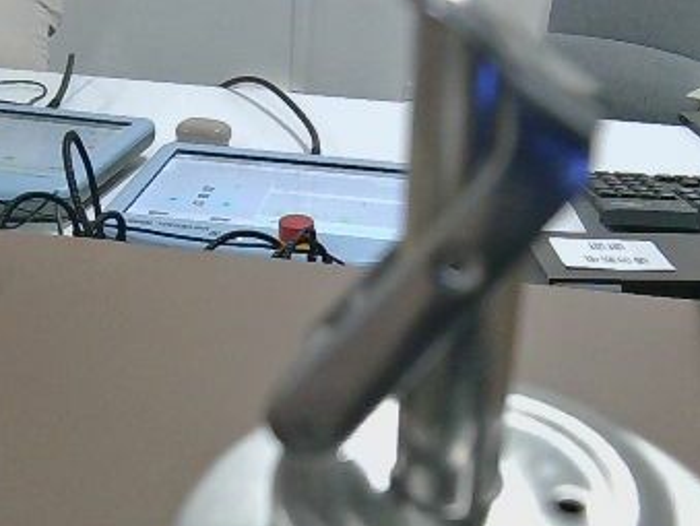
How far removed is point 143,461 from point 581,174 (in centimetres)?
28.5

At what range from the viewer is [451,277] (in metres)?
0.17

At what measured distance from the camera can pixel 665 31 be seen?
2055mm

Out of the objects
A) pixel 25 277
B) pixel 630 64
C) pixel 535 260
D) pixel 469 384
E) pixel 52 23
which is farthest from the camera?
pixel 630 64

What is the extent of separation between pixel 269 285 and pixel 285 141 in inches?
21.45

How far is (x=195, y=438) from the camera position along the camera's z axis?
0.41 metres

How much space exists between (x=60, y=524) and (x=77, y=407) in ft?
0.26

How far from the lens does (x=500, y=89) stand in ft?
0.52

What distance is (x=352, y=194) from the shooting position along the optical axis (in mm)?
867

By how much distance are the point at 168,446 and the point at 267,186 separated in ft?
1.62

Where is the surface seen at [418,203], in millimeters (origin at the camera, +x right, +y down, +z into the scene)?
(12, -11, 176)

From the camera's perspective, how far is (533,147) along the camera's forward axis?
6.32 inches

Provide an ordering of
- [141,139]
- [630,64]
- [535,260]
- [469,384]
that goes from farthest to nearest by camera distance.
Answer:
[630,64], [141,139], [535,260], [469,384]

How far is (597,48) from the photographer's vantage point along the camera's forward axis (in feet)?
6.96

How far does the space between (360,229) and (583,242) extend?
18.7 cm

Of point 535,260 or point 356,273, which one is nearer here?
point 356,273

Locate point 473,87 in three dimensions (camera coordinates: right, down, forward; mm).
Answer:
(20, -29, 161)

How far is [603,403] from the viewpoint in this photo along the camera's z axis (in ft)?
1.51

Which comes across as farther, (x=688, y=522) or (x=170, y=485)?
(x=170, y=485)

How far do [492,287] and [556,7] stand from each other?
83.81 inches

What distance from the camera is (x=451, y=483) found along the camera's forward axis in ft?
0.65

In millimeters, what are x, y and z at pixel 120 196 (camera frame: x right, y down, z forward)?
(-201, -58, 835)
